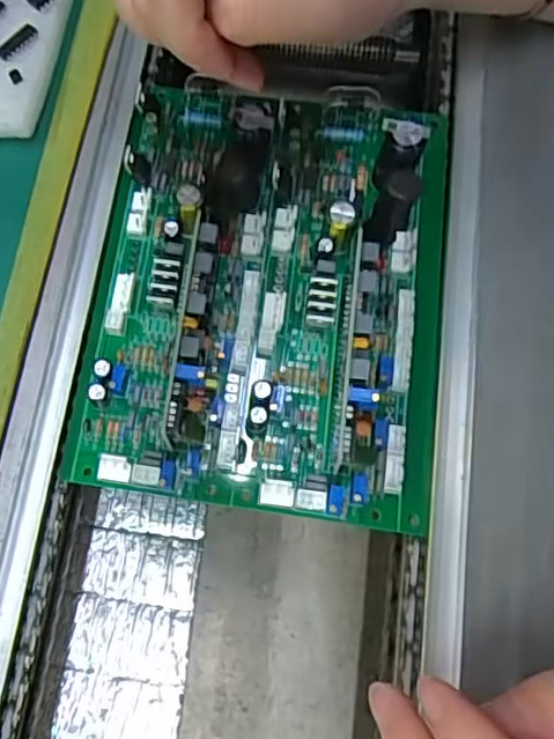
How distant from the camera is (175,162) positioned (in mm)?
297

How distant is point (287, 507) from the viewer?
25.4 cm

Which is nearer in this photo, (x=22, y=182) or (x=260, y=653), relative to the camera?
(x=22, y=182)

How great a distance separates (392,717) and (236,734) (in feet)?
0.543

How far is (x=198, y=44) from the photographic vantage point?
20.3 cm

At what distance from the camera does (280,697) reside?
0.334m

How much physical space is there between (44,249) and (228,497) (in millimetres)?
118

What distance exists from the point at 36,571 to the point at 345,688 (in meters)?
0.168

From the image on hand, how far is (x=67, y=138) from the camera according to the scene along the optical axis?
275mm

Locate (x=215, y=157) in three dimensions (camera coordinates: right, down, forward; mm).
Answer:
(-27, -90, 295)

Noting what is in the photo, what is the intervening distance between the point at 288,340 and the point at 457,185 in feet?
0.319

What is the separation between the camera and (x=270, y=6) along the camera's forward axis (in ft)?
0.648

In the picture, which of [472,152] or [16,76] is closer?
[16,76]

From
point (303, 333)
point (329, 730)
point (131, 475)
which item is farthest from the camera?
point (329, 730)

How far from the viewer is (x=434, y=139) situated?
0.315 m

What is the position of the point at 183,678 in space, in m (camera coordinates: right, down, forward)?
(-0.045, 0.145, 0.325)

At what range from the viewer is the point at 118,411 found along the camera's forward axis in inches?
10.31

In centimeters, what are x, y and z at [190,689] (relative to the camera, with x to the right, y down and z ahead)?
(-4.2, 15.2, 33.0)

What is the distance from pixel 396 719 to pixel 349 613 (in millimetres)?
160

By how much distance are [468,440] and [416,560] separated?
0.047 m

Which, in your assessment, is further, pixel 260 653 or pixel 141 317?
pixel 260 653

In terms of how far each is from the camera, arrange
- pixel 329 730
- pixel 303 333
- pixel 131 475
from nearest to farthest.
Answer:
pixel 131 475 → pixel 303 333 → pixel 329 730

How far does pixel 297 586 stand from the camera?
35.1cm
